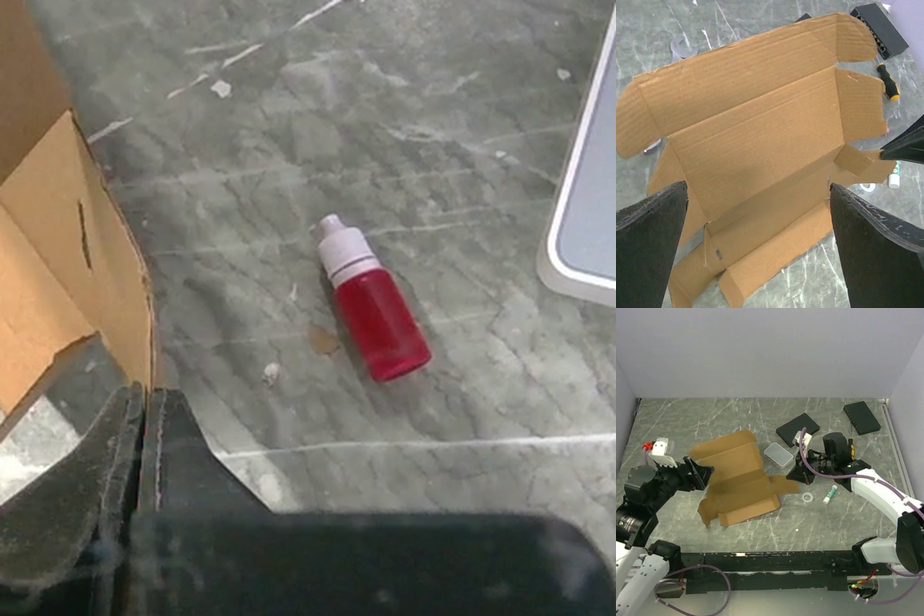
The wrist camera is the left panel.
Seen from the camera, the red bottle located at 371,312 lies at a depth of 26 cm.
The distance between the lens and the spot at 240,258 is 29 cm.
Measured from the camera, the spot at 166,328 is 28 cm away.
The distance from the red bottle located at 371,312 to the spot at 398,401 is 3 cm.
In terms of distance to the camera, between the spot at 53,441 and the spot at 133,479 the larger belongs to the spot at 53,441.
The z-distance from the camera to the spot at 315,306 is 28 cm.
